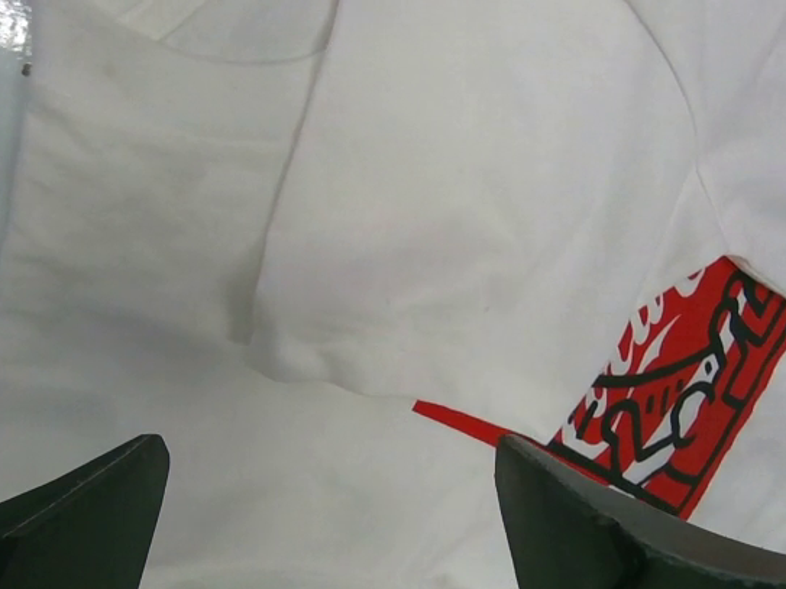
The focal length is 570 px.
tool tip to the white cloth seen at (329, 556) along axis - 16mm.
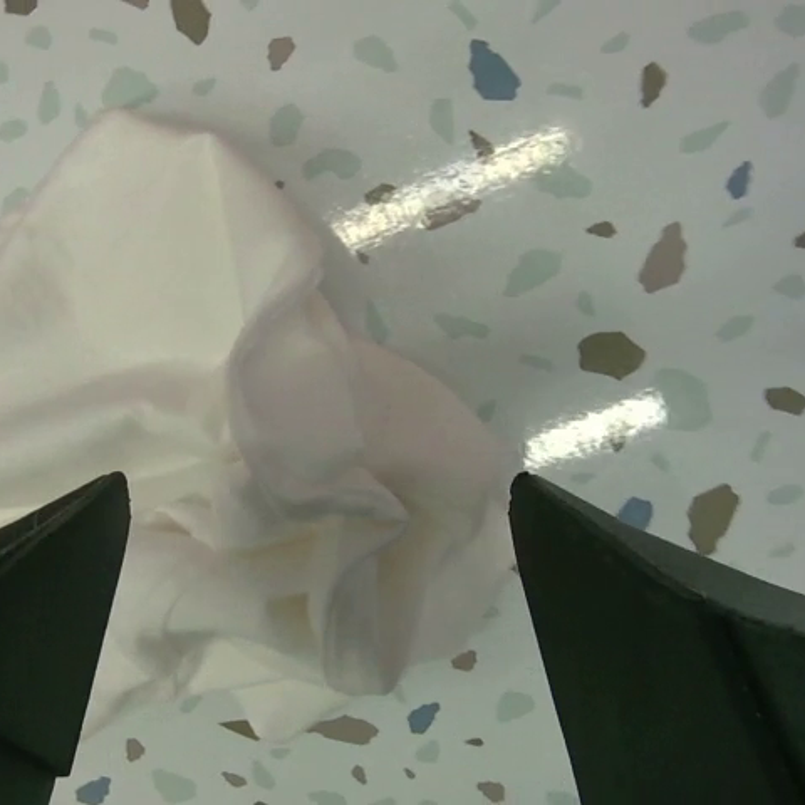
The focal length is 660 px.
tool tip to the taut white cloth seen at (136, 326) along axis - 78mm.
